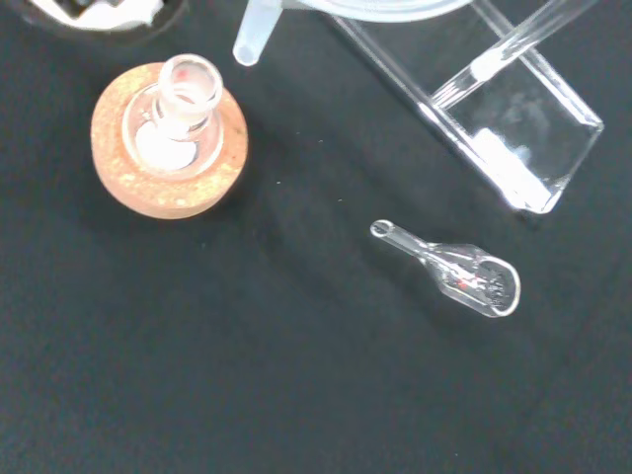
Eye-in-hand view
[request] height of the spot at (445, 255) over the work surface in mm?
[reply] 17
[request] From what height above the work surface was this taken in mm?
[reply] 338
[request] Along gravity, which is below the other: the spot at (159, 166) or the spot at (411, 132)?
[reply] spot at (411, 132)
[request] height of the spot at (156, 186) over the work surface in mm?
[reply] 32
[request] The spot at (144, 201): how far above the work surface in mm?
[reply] 30
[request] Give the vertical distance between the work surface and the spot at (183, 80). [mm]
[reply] 80
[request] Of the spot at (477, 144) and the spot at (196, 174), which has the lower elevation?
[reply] spot at (477, 144)
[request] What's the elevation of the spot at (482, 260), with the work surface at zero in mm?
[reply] 23
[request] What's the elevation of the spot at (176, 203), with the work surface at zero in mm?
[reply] 29
